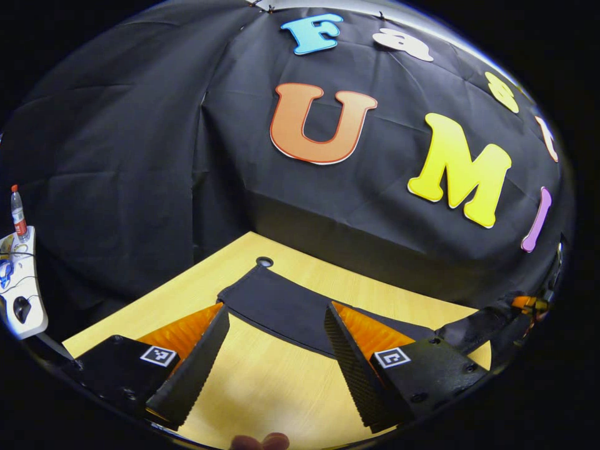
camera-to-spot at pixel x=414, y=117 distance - 42.7 cm.
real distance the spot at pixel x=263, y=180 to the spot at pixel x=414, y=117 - 52.8 cm.
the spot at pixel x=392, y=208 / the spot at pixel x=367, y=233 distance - 11.4 cm.
